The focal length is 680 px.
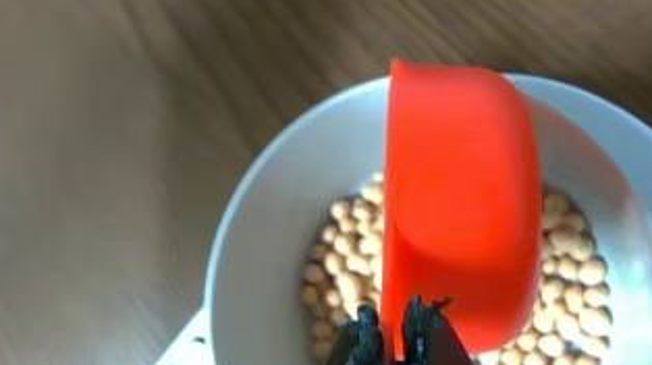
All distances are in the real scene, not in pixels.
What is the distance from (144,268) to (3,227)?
8.8 cm

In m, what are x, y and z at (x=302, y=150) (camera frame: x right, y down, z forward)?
(-0.006, -0.010, 0.196)

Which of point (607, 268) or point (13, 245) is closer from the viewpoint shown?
point (607, 268)

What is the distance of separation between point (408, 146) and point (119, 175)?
21.9 cm

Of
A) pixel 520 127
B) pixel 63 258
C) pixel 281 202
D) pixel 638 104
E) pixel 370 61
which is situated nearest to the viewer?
pixel 520 127

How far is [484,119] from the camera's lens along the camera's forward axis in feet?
0.437

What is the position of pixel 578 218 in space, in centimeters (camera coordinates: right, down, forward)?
(7.3, 1.0, 19.1)

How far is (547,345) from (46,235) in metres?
0.240

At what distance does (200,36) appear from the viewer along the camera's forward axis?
315 mm

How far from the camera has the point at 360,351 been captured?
82mm

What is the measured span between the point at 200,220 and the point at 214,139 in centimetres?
3.6

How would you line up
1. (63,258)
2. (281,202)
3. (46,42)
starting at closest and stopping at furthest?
(281,202)
(63,258)
(46,42)

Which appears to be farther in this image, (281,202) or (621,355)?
(281,202)

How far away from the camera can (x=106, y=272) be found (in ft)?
1.027

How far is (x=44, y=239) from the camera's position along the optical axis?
33.1cm

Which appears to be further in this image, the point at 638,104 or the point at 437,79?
the point at 638,104

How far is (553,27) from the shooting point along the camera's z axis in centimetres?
24.9

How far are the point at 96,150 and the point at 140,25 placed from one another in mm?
63

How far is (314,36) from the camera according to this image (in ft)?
0.953

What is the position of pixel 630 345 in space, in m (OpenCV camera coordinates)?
(0.082, 0.044, 0.178)

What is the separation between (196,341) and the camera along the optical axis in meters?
0.264

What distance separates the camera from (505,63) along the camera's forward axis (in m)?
0.255

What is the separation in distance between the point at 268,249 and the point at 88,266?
5.69 inches
